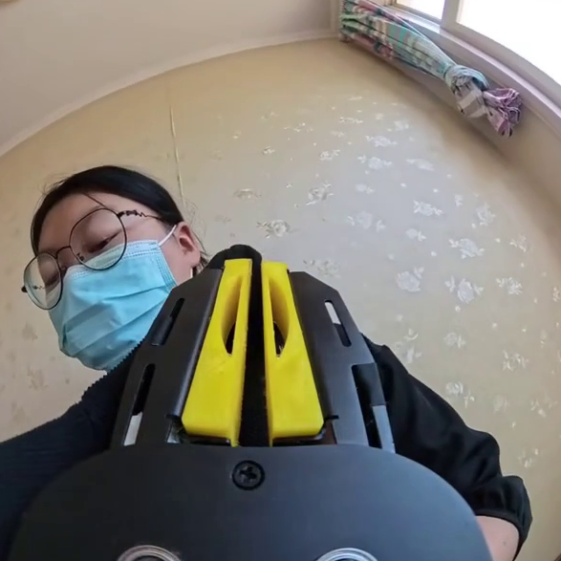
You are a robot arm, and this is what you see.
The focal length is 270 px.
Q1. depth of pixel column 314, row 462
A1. 0.051 meters

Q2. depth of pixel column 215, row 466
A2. 0.049 meters

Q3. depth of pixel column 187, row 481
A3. 0.046 meters

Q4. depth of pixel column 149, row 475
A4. 0.045 meters

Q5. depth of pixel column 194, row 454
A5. 0.051 meters

